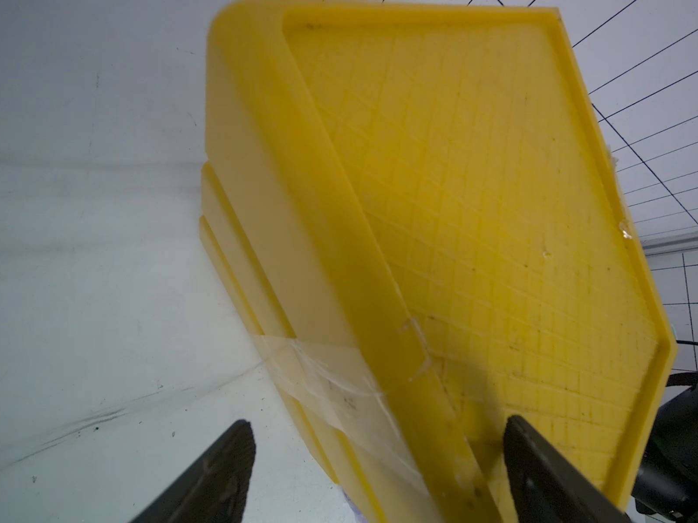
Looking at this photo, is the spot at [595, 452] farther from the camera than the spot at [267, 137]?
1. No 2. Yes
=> 2
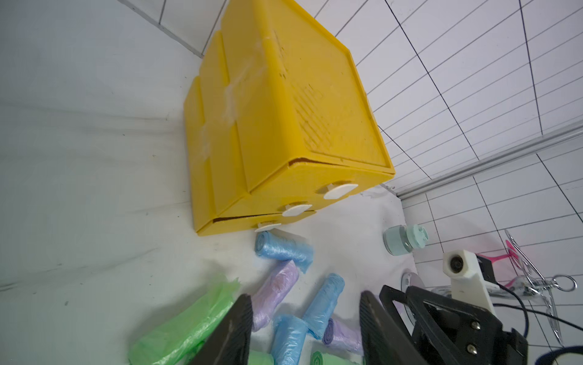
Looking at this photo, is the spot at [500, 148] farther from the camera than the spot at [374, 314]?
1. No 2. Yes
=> 2
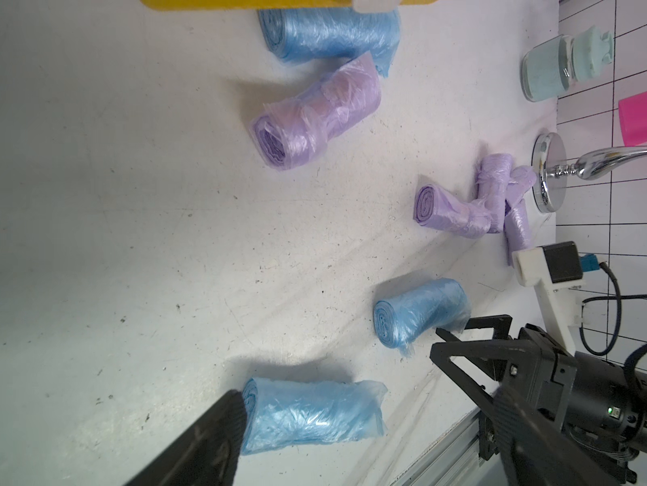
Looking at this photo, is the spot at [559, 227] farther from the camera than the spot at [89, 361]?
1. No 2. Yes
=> 2
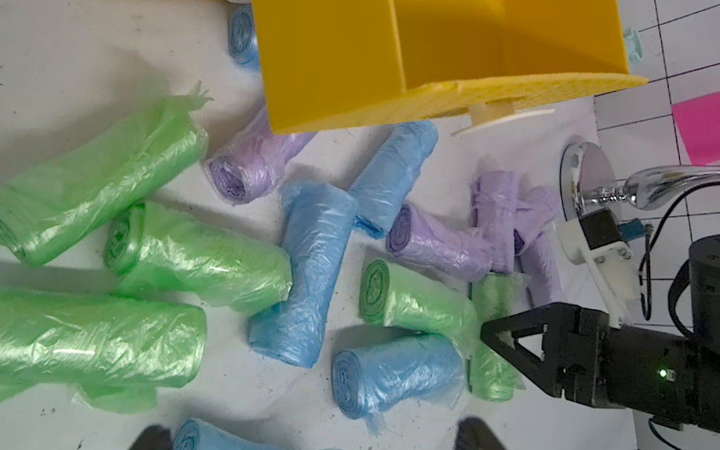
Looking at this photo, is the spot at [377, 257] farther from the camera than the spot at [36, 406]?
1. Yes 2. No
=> 1
